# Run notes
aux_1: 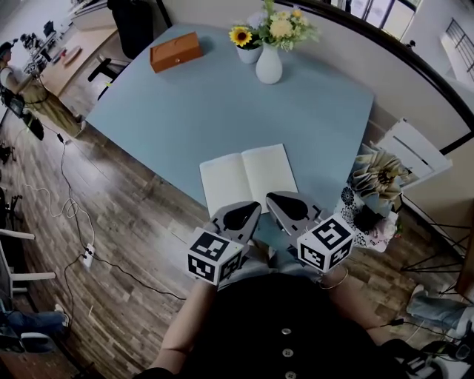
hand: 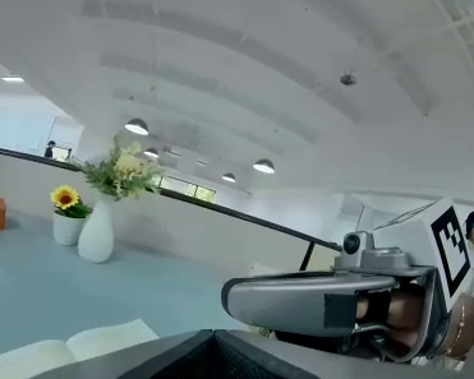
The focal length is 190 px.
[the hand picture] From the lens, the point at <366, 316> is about 0.1 m away.
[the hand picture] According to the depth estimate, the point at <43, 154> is 3.8 m from the camera.
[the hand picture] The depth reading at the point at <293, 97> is 3.9 m.
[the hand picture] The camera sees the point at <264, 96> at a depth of 4.1 m.
